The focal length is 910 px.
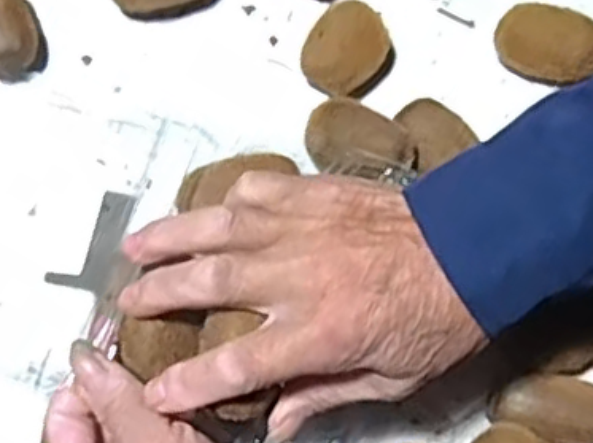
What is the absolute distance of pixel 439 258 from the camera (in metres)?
0.379

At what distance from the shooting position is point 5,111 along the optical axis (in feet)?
1.734

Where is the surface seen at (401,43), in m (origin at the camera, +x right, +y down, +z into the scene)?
(0.063, -0.109, 0.558)

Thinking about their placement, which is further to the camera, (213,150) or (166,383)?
(213,150)

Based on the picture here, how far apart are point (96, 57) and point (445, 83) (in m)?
0.211

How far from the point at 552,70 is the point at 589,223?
19.5cm

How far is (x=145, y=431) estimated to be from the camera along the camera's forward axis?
379 mm

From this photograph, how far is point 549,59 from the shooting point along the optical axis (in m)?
0.532

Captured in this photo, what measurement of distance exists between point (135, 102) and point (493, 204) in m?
0.245

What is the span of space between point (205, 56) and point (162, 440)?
0.256m

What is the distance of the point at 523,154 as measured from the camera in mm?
380

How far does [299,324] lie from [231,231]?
1.99 inches

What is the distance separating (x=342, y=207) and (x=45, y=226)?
203 mm

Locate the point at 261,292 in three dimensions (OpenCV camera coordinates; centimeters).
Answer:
(-1.5, 3.0, 38.2)

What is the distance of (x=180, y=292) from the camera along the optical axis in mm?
393

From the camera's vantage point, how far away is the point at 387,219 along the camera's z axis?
391 millimetres

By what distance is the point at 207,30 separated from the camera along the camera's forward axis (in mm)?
549

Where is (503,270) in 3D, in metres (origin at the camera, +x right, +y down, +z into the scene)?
(0.082, 0.020, 0.374)

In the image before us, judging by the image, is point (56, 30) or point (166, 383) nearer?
point (166, 383)

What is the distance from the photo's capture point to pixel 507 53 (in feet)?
1.767
